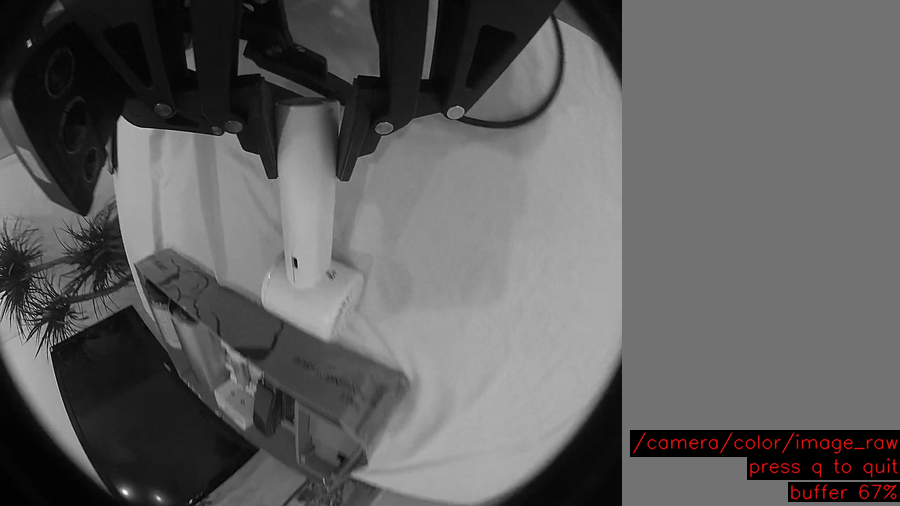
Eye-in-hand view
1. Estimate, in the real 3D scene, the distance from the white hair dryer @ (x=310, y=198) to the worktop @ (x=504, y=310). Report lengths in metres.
roughly 0.148m
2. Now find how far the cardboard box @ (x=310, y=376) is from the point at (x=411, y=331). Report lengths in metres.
roughly 0.090m
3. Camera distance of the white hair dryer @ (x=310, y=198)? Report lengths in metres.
roughly 0.118m
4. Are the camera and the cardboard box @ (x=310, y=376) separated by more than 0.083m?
yes
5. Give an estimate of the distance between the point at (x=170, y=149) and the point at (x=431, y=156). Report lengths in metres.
roughly 0.339m
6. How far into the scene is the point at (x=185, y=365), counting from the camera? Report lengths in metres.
roughly 0.471m
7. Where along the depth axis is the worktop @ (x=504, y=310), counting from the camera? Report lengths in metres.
roughly 0.116m
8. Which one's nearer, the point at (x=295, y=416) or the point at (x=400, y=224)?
the point at (x=400, y=224)
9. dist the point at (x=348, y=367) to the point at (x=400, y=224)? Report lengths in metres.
roughly 0.128m
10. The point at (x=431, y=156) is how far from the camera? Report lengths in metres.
roughly 0.122m
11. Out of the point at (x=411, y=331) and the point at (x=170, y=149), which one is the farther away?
the point at (x=170, y=149)
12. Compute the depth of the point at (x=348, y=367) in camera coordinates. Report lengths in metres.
roughly 0.185m
